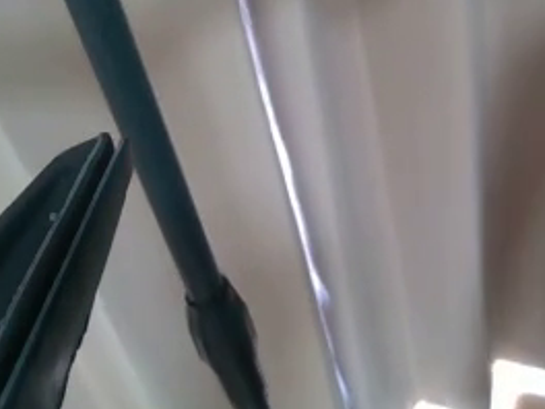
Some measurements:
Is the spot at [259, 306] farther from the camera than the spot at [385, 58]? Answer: yes
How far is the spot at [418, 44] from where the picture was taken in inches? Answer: 23.5
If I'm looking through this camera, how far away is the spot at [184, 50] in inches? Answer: 21.0
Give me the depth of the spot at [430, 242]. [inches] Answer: 31.2
